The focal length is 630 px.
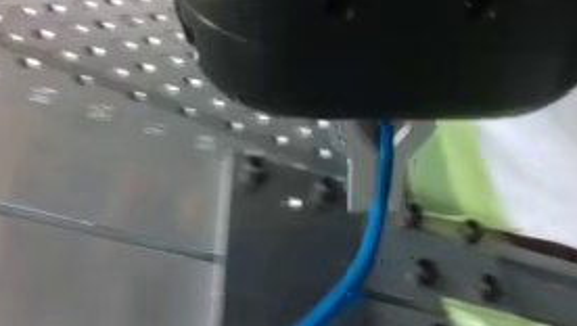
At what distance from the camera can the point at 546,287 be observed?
0.934 feet

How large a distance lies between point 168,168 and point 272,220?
0.141 feet

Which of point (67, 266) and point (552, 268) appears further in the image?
point (552, 268)

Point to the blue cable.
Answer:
(371, 237)

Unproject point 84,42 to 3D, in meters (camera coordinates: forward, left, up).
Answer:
(0.268, 0.084, 0.050)

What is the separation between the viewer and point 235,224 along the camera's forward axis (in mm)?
224

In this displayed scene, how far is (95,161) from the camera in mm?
225

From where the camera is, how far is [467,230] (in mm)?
272

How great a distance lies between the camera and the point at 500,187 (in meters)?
0.316

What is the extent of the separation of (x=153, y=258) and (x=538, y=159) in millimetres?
238

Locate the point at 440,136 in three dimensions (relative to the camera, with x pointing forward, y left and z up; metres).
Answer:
(0.326, -0.079, 0.014)

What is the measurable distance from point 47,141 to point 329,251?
10.5cm

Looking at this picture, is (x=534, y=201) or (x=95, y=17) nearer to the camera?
(x=95, y=17)

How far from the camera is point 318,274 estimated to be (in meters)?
0.222

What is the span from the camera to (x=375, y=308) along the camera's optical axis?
226 millimetres

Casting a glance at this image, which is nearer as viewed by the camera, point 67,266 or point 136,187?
point 67,266

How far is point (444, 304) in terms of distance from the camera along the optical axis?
0.241 m

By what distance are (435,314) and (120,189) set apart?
123mm
